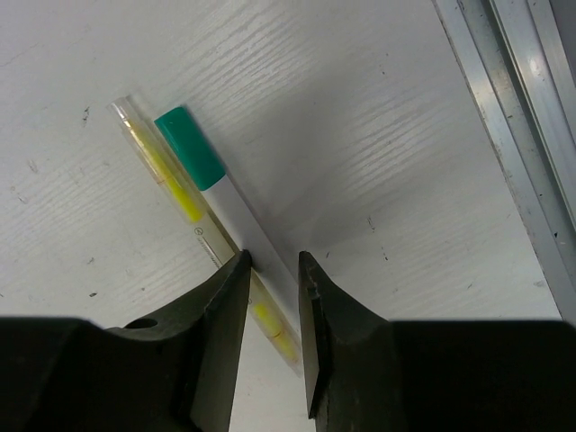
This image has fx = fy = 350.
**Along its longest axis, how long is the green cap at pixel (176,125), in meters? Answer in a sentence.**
At full length, the green cap at pixel (176,125) measures close to 0.031 m.

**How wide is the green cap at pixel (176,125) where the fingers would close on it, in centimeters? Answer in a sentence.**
Width-wise, the green cap at pixel (176,125) comes in at 1.3 cm.

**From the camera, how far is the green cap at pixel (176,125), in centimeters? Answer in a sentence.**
From the viewpoint of this photo, the green cap at pixel (176,125) is 13.0 cm away.

